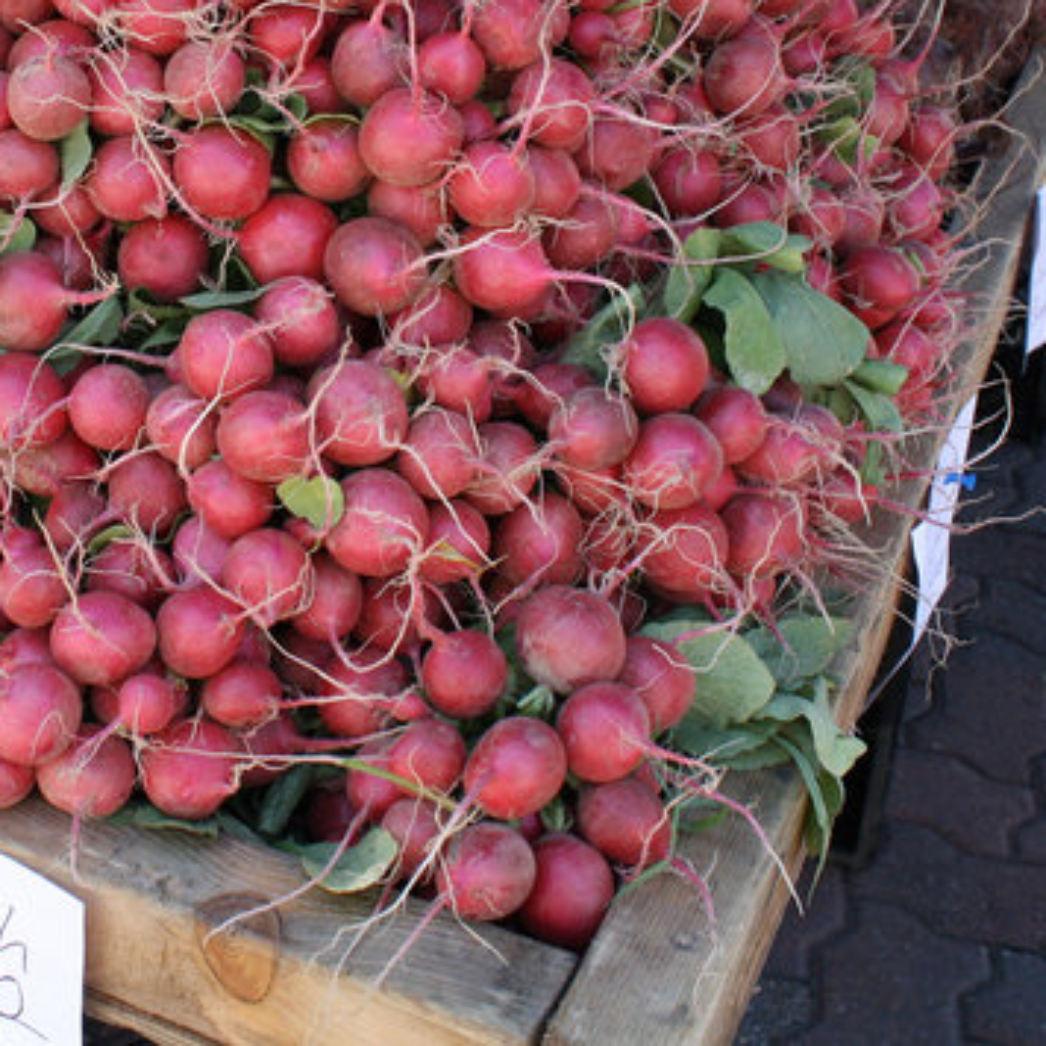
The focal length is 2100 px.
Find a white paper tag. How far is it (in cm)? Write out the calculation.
Position in the image: (938, 521)
Edges: (912, 647), (971, 398)
Size in the image = √((971 - 912)² + (647 - 398)²) = 256 px
True size ≈ 11.4 cm
Distance from the camera = focal length × true size / size in the image = 2100 × 11.4 / 256 = 93.5 cm
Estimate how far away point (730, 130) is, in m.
0.858
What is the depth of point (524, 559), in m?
0.735
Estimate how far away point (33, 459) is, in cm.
73.2
